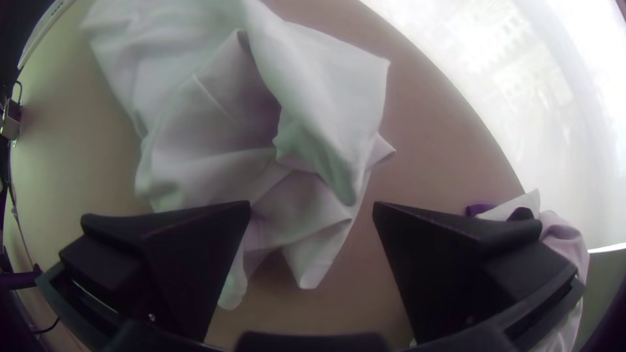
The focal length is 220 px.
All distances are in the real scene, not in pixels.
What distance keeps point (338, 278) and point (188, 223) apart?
0.173 m

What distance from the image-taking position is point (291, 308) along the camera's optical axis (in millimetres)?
172

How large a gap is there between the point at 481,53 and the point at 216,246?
0.458 metres

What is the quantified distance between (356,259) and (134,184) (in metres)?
0.238

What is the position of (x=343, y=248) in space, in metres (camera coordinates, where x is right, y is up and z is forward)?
(0.028, -0.092, 0.194)

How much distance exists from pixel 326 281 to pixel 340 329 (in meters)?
0.061

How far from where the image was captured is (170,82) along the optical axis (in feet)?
0.665

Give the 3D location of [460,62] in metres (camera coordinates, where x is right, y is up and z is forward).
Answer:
(0.237, 0.141, 0.284)

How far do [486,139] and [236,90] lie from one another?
0.324 metres

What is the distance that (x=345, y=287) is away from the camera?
185mm

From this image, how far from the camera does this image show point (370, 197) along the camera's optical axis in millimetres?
210

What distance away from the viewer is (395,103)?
0.240 metres

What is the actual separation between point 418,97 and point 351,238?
181mm

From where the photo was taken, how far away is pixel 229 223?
0.088m

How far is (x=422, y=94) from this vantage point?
0.821ft

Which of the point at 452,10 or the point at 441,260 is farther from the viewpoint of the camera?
the point at 452,10

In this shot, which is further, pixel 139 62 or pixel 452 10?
pixel 452 10

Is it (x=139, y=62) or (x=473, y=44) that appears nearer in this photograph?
(x=139, y=62)

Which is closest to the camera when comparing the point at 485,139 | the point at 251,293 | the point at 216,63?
the point at 216,63

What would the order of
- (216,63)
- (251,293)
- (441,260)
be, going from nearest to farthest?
(441,260)
(216,63)
(251,293)

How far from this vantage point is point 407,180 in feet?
0.720

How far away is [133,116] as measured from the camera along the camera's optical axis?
18.9cm

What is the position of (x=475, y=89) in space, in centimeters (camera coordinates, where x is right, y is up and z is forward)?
(25.1, 9.3, 27.4)
